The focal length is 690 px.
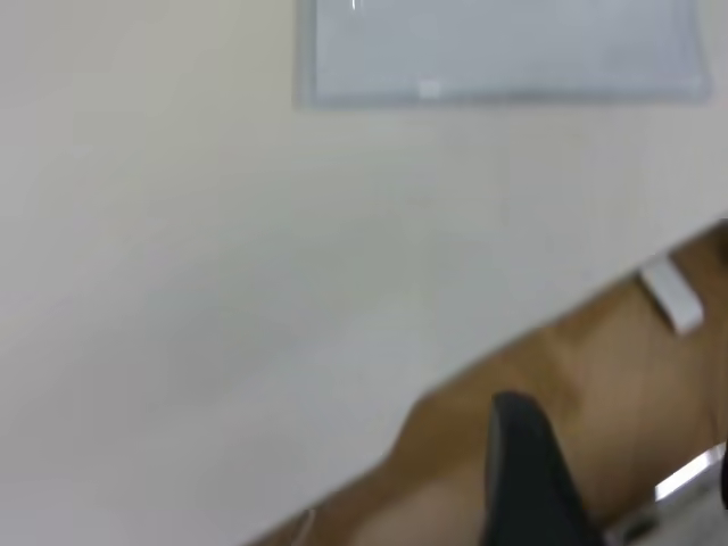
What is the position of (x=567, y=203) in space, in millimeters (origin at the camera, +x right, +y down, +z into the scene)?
(143, -57, 511)

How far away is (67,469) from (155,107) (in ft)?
0.861

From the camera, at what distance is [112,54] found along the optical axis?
0.535 m

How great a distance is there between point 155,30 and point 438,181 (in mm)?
249

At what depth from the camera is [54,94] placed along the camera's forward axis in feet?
1.714

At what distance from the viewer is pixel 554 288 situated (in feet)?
1.606

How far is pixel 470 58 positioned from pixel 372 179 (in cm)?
13.0

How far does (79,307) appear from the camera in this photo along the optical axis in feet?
1.553

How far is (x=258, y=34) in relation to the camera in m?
0.545

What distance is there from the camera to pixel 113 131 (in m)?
0.515

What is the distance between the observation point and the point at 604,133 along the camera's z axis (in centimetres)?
53.1

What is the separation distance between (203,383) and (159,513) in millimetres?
83

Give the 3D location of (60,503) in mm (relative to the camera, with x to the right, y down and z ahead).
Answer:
(-191, 137, 432)

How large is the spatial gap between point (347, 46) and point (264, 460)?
0.318 meters

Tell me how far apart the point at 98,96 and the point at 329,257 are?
214 mm

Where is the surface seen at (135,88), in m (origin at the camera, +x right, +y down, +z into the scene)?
(-0.177, -0.145, 0.527)

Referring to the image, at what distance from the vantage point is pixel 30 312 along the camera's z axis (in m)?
0.471

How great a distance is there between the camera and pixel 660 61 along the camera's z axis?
0.552 m
